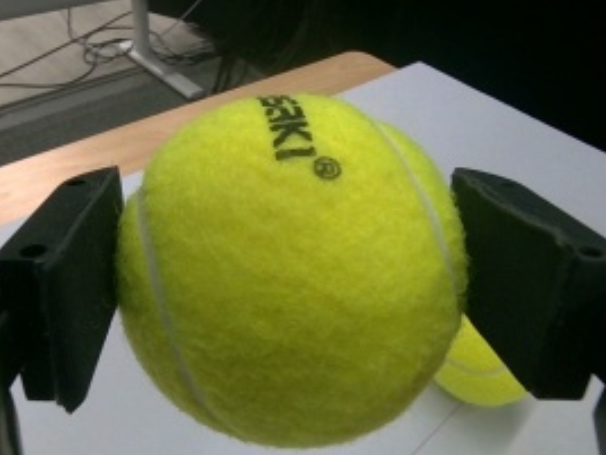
What's the spatial distance between the surface at <84, 87> and the surface at <21, 150>?
A) 0.45 m
B) 0.22 m
A
What distance is there between the surface at <84, 26> and the surface at <478, 41>?
A) 1.04 m
B) 5.47 m
C) 1.80 m
D) 3.14 m
C
How far from the camera would you say the surface at <256, 64> is?
A) 0.91 m
B) 1.97 m
B
Please estimate how far the surface at <412, 422> lies from the surface at <229, 71>.
A) 1.94 m
B) 3.24 m
A
Which is further into the scene, the surface at <21, 150> or the surface at <229, 71>?
A) the surface at <21, 150>
B) the surface at <229, 71>
B
